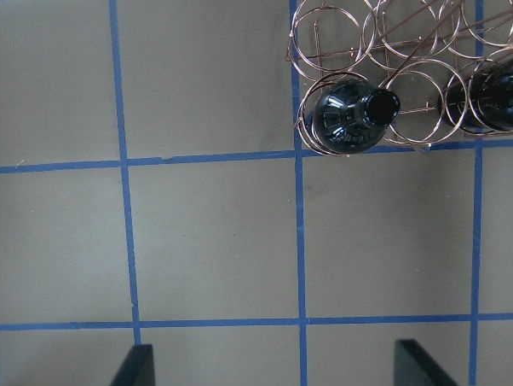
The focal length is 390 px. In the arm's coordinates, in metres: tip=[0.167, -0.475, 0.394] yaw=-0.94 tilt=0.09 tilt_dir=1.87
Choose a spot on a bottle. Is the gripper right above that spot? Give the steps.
Bottle: pixel (351, 117)
Spot straight below the gripper: (274, 227)
Offset right in the image ≈ 0.070 m
Offset up in the image ≈ 0.122 m
Image right, in the arm's axes = (cos(yaw), sin(yaw)) = (cos(-0.94), sin(-0.94)) = (0.590, -0.808)
Image up, in the arm's axes = (-sin(yaw), cos(yaw)) = (0.808, 0.590)
Move = offset right × image right + offset up × image up = 0.070 × (0.590, -0.808) + 0.122 × (0.808, 0.590) = (0.140, 0.015) m
Goal = tip + move = (0.167, -0.475) + (0.140, 0.015) = (0.307, -0.460) m
Length of the move = √(0.140² + 0.015²) = 0.141 m
Lined up (within 0.02 m)? 0.141 ≥ 0.02, so no
